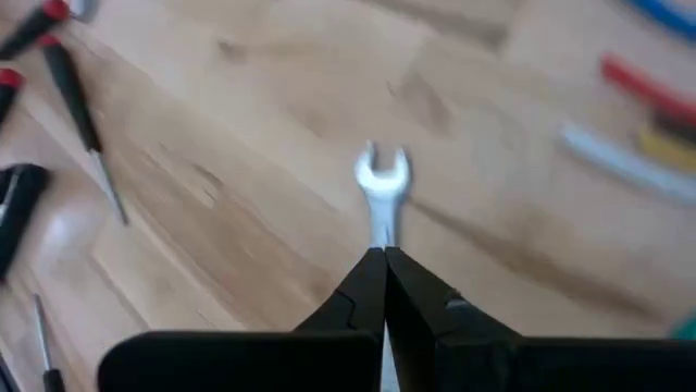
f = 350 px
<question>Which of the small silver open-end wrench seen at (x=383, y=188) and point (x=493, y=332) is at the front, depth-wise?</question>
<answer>point (x=493, y=332)</answer>
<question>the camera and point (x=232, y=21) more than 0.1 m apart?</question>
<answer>yes</answer>
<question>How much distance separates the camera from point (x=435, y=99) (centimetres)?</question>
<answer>14.8</answer>
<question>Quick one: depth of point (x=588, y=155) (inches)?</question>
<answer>4.9</answer>
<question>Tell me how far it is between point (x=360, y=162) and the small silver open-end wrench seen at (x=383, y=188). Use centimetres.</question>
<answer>1.7</answer>
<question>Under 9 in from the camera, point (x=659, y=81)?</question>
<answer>yes</answer>
